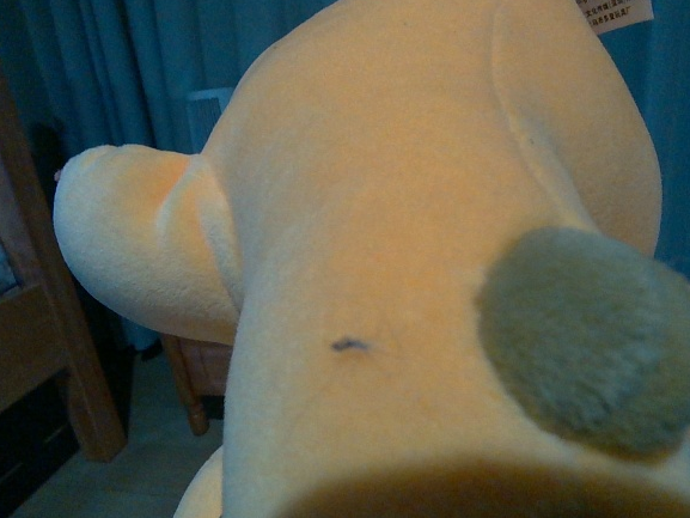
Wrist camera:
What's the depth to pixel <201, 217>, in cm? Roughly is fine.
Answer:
10 cm
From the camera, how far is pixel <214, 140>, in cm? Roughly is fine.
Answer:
11 cm
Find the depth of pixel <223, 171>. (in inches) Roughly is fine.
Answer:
4 in
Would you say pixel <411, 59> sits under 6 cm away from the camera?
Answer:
no
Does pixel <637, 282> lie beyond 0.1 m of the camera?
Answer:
no
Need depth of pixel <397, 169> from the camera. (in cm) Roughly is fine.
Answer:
7 cm
